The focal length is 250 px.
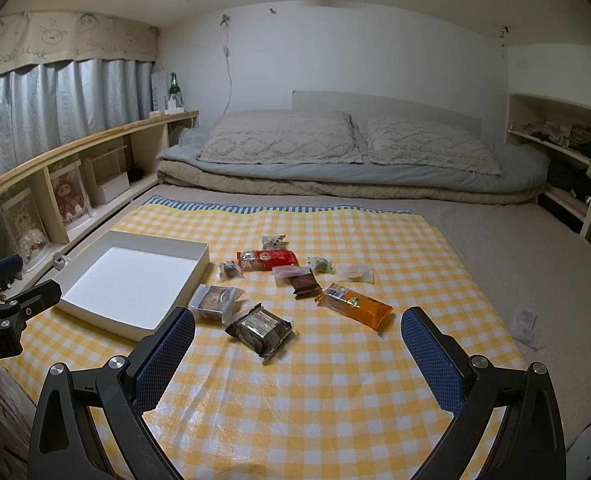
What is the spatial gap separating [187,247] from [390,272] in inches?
18.12

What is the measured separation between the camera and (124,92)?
0.91m

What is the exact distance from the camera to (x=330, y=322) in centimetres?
39.6

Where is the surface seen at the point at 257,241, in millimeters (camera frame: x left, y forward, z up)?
(97, 623, -4)

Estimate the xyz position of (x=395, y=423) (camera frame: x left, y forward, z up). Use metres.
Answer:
(-0.126, 0.231, -0.231)

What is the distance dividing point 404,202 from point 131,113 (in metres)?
1.43

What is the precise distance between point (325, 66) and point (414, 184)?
782 millimetres

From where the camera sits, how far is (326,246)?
1.971 feet

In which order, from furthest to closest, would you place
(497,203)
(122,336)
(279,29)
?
(279,29)
(497,203)
(122,336)

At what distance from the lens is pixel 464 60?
3.011ft

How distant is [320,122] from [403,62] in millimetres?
642

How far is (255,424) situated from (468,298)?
1.457ft

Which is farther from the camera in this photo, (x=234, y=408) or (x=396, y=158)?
(x=396, y=158)

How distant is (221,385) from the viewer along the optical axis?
29.2cm

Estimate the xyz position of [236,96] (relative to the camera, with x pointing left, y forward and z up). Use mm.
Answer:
(328, 1183, 789)

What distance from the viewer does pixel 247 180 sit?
94.3 cm

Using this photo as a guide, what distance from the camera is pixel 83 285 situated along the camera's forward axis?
1.312 feet

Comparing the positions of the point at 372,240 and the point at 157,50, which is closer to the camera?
the point at 372,240

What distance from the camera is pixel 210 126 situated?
1.20 meters

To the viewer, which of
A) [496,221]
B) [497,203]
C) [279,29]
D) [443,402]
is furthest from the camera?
[279,29]

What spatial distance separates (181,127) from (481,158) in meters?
1.54

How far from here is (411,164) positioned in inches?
35.65

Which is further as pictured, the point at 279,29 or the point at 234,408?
the point at 279,29
